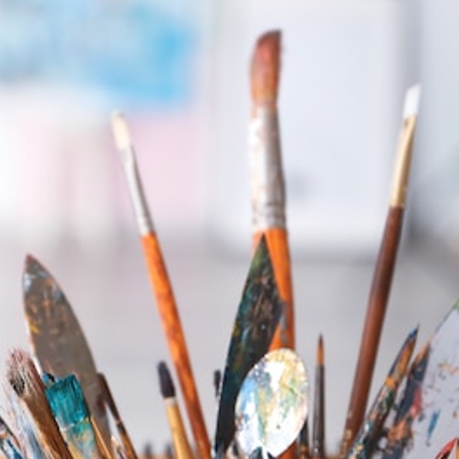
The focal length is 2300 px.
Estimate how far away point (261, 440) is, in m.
0.701
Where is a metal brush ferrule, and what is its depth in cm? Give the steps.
Pixel: (266, 171)
Edges: (263, 108), (268, 228)
Size in pixels = sqrt((268 - 263)^2 + (228 - 108)^2) = 120 px
True size ≈ 4.1 cm
Depth = focal length * true size / size in pixels = 2300 * 4.1 / 120 = 78.6 cm
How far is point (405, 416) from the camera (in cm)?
78.5
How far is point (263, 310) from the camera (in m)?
0.746
